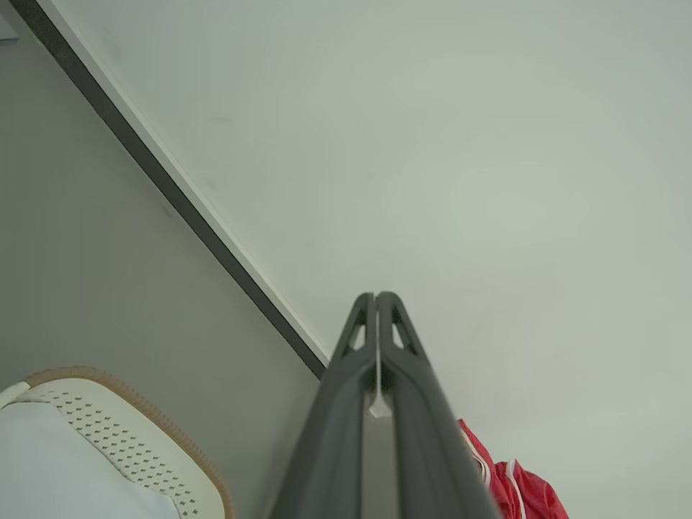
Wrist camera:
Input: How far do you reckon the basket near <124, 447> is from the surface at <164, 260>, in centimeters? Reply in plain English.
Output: Straight-line distance, the basket near <124, 447> to the surface at <164, 260>: 33.9 centimeters.
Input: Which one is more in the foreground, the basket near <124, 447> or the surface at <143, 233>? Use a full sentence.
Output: Out of the basket near <124, 447> and the surface at <143, 233>, closest to the camera is the basket near <124, 447>.
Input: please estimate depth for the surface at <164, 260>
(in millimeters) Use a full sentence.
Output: The z-distance from the camera to the surface at <164, 260> is 660 millimeters.
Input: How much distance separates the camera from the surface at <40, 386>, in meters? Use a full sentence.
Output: The surface at <40, 386> is at a depth of 0.315 meters.
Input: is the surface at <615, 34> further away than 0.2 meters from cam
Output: yep
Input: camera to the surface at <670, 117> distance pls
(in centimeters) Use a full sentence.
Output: Looking through the camera, the surface at <670, 117> is about 51.6 centimeters away.
